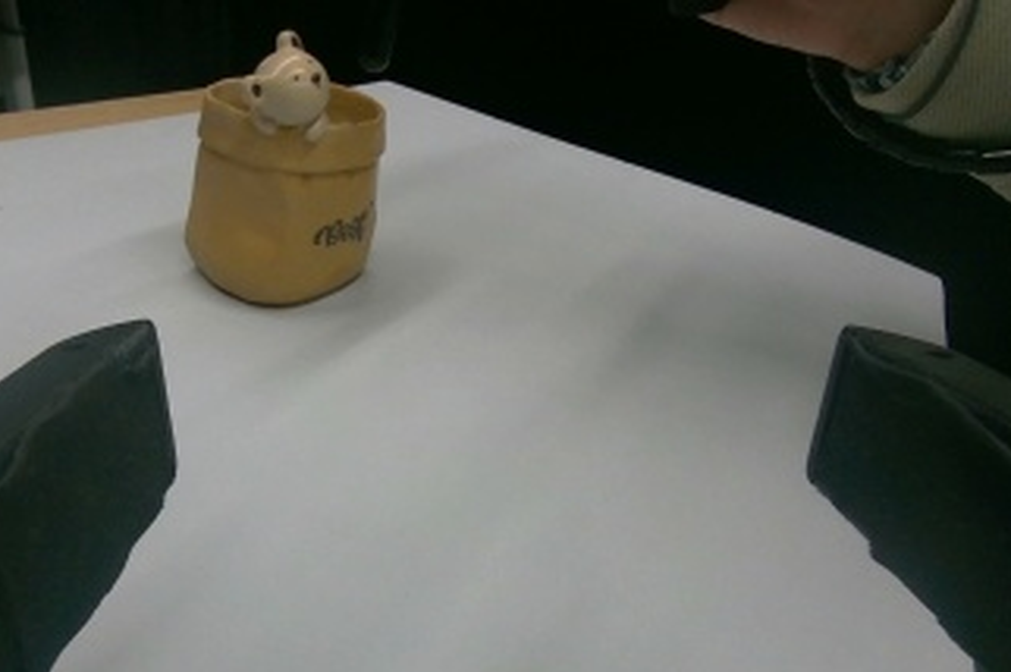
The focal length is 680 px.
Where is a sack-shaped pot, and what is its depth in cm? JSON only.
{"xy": [284, 208], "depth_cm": 27.3}
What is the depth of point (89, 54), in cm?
168.8
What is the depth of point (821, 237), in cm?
52.8
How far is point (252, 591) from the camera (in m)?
0.18
